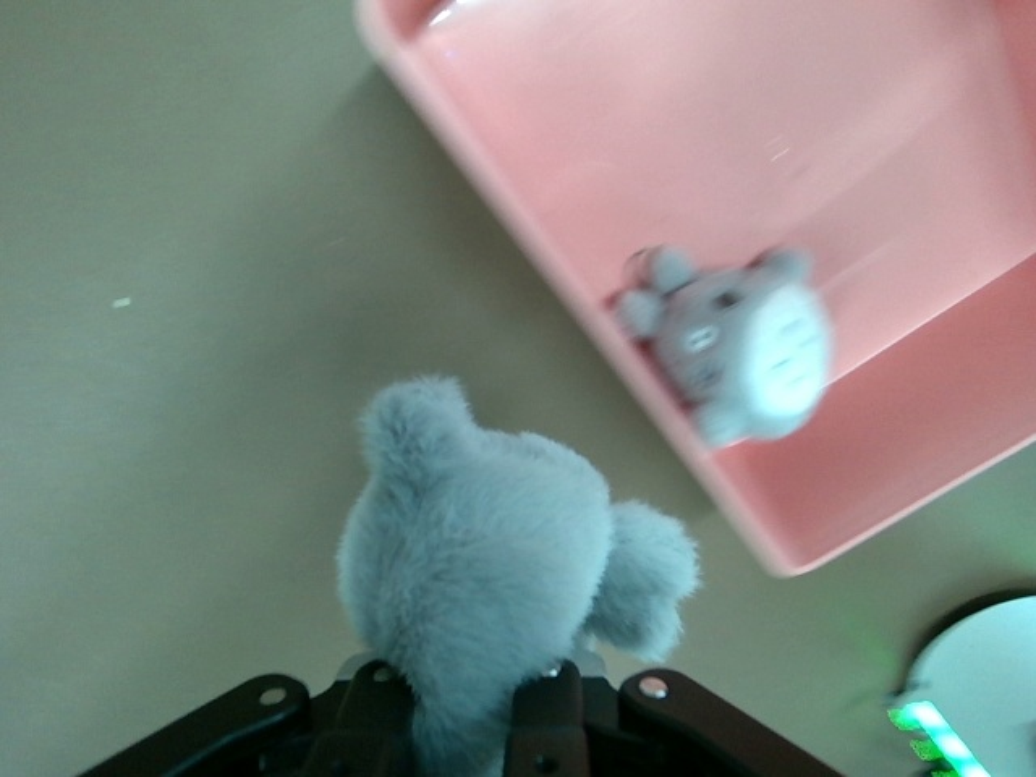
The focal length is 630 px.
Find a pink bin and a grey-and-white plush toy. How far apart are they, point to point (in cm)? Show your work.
Pink bin: pixel (858, 130), depth ≈ 31.5 cm
Grey-and-white plush toy: pixel (491, 557), depth ≈ 12.6 cm
Difference in the image plane ≈ 24.3 cm
Depth difference = 31.5 − 12.6 = 18.9 cm
Distance = √(difference in the image plane² + depth difference²) = √(24.3² + 18.9²) = 30.8 cm
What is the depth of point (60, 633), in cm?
41.4
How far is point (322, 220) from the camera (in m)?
0.308
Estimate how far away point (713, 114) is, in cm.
30.4
